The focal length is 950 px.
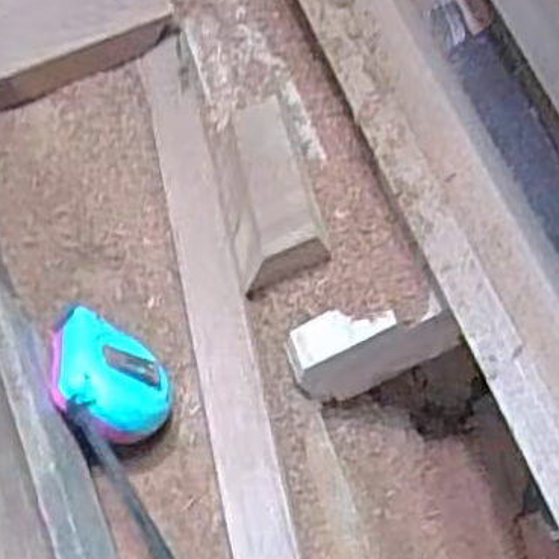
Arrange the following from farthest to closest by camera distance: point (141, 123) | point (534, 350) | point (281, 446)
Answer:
point (141, 123) > point (281, 446) > point (534, 350)

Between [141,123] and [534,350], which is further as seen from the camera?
[141,123]

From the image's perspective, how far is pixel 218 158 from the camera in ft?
2.050

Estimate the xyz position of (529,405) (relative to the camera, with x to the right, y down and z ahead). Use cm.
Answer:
(12.4, 6.3, 46.6)

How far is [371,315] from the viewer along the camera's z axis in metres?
0.532

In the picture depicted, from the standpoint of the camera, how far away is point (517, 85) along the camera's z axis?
655mm

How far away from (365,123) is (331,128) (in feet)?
0.142

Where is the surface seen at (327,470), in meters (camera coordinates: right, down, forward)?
(0.027, 0.108, 0.534)

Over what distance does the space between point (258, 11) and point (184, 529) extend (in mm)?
366

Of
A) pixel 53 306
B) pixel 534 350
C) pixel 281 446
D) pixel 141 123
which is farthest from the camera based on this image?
pixel 141 123

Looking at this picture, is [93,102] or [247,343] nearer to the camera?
[247,343]

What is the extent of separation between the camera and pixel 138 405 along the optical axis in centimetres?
49.8

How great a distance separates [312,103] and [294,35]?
0.216 ft

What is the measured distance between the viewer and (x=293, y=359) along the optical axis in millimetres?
540

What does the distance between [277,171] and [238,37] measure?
12.7cm

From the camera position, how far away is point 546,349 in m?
0.472

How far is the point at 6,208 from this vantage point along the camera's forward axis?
622 millimetres

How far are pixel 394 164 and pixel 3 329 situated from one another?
0.231 metres

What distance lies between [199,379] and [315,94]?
0.673 ft

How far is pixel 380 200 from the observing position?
22.16 inches

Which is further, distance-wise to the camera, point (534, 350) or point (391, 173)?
point (391, 173)

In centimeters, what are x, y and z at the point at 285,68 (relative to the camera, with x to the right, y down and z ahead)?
(0.4, -14.1, 64.2)

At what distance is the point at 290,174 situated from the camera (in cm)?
59.3
